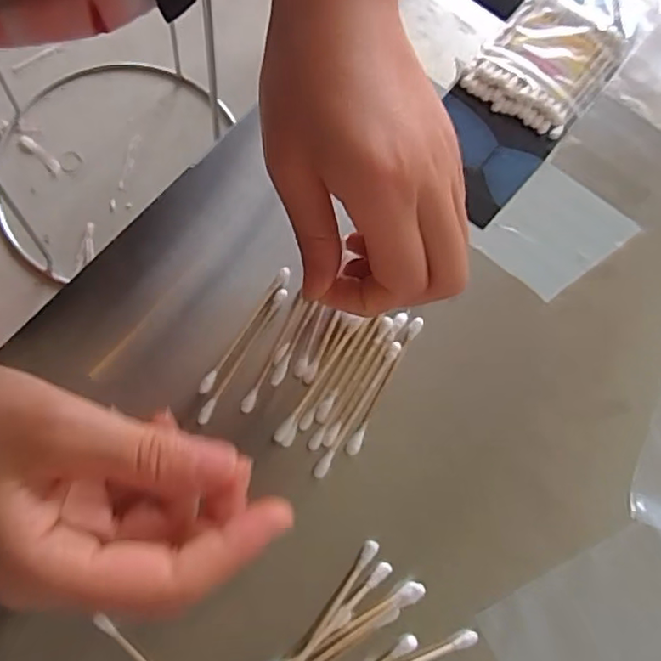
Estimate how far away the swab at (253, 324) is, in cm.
27.4
